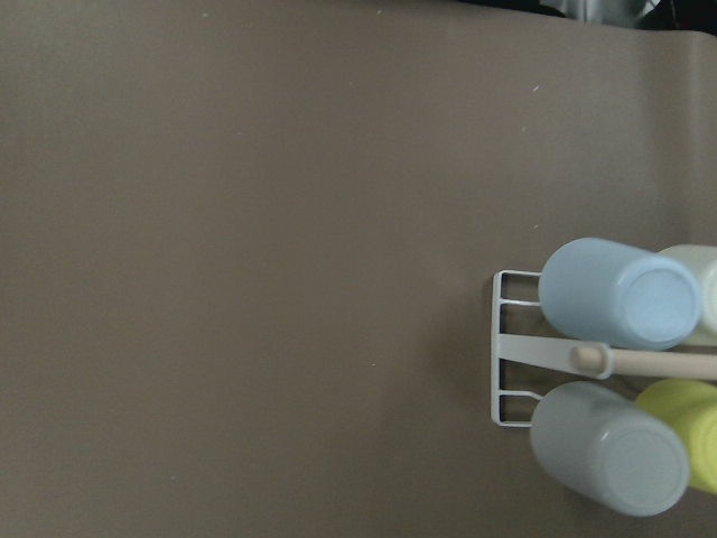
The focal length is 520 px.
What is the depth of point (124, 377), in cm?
42.9
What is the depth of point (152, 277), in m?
0.44
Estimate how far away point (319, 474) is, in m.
0.43
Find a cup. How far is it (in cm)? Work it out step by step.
Location: (606, 448)
Edges: (535, 409), (684, 491)
Size in pixels = sqrt((684 - 535)^2 + (491 - 409)^2) = 170 px
True size: about 10.0 cm
Distance from the camera = focal length * true size / size in pixels = 520 * 10.0 / 170 = 30.6 cm
